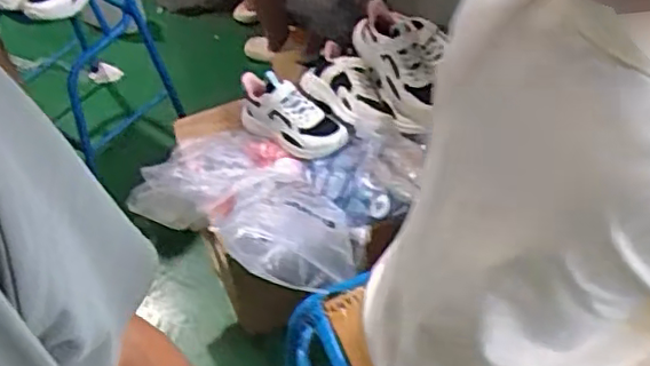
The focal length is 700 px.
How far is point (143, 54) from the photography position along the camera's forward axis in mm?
2190

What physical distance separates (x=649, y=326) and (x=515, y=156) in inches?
9.24

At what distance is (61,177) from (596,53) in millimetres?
379

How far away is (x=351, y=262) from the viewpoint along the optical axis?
1.210 meters

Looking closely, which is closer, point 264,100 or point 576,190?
point 576,190

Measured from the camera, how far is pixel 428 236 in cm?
65.3

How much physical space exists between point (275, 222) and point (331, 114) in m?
0.337

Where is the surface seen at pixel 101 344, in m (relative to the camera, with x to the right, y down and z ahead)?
(-0.096, 0.070, 0.299)

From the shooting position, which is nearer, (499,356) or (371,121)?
(499,356)

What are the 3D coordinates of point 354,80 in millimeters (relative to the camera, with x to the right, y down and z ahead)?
(61, -213, 1446)

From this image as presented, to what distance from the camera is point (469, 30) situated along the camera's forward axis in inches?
23.89

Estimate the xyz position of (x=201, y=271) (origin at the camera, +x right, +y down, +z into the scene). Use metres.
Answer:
(-0.273, 0.197, 1.547)

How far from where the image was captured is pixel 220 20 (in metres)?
2.264

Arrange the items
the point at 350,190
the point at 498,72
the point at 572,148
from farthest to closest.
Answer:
the point at 350,190, the point at 498,72, the point at 572,148

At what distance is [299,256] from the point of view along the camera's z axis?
3.680 ft

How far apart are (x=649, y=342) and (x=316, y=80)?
3.167 feet

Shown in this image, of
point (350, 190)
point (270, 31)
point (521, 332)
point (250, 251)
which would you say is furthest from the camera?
point (270, 31)

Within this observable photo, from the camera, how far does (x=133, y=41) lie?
2201mm

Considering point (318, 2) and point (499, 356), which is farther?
point (318, 2)

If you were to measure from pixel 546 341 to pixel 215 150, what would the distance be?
905 millimetres

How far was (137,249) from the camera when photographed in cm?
37.2

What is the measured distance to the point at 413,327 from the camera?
0.730 m

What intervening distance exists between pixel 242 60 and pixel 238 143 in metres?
0.802
